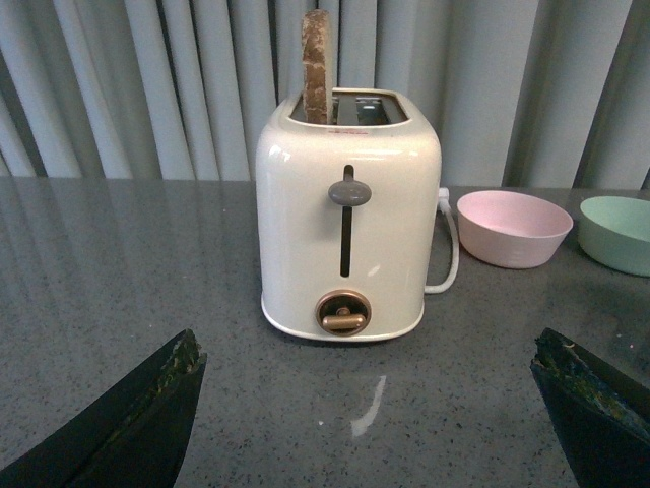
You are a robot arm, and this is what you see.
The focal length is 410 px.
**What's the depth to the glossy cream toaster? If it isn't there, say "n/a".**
25.2 centimetres

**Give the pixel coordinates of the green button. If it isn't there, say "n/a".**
n/a

